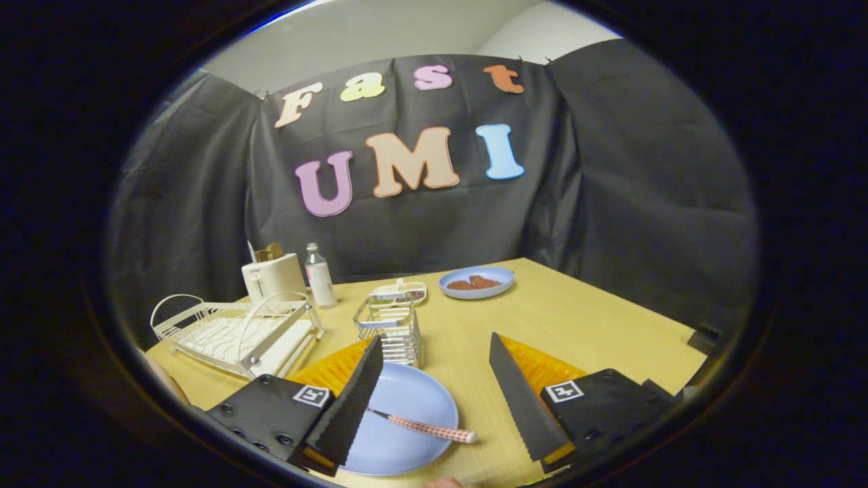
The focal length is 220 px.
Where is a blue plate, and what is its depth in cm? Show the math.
Pixel: (496, 273)
Opposite edges: (440, 287), (513, 278)
Size in pixels = sqrt((513 - 440)^2 + (287 - 278)^2) = 74 px
Real size ≈ 19.6 cm
Depth = focal length * real size / size in pixels = 220 * 19.6 / 74 = 58.3 cm
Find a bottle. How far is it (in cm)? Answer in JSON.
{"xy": [314, 265], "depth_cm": 51.7}
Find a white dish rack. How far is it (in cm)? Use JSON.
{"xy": [266, 337], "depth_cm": 21.6}
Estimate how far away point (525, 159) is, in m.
0.85
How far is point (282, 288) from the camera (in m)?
0.50
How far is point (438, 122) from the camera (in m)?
0.85
